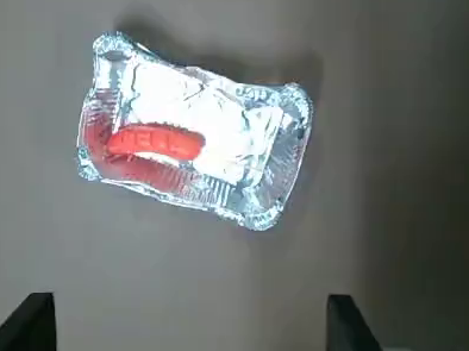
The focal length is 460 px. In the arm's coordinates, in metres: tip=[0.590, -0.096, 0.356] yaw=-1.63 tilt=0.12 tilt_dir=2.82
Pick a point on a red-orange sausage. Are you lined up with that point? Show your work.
Red-orange sausage: pixel (149, 143)
Spot straight below the gripper: (225, 122)
Offset right in the image ≈ -0.082 m
Offset up in the image ≈ -0.022 m
Image right, in the arm's axes = (cos(yaw), sin(yaw)) = (cos(-1.63), sin(-1.63)) = (-0.059, -0.998)
Image up, in the arm's axes = (-sin(yaw), cos(yaw)) = (0.998, -0.059)
Move = offset right * image right + offset up * image up = -0.082 * (-0.059, -0.998) + (-0.022) * (0.998, -0.059) = (-0.017, 0.083) m
Goal = tip + move = (0.590, -0.096) + (-0.017, 0.083) = (0.573, -0.013) m
Length of the move = sqrt((-0.017)^2 + 0.083^2) = 0.085 m
Lined up (within 0.02 m)? 0.085 >= 0.02, so no
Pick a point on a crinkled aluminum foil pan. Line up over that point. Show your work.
Crinkled aluminum foil pan: pixel (239, 117)
Spot straight below the gripper: (225, 122)
Offset right in the image ≈ 0.015 m
Offset up in the image ≈ 0.008 m
Image right, in the arm's axes = (cos(yaw), sin(yaw)) = (cos(-1.63), sin(-1.63)) = (-0.059, -0.998)
Image up, in the arm's axes = (-sin(yaw), cos(yaw)) = (0.998, -0.059)
Move = offset right * image right + offset up * image up = 0.015 * (-0.059, -0.998) + 0.008 * (0.998, -0.059) = (0.007, -0.015) m
Goal = tip + move = (0.590, -0.096) + (0.007, -0.015) = (0.597, -0.111) m
Length of the move = sqrt(0.007^2 + (-0.015)^2) = 0.017 m
Lined up to begin with (within 0.02 m)? 0.017 < 0.02, so yes
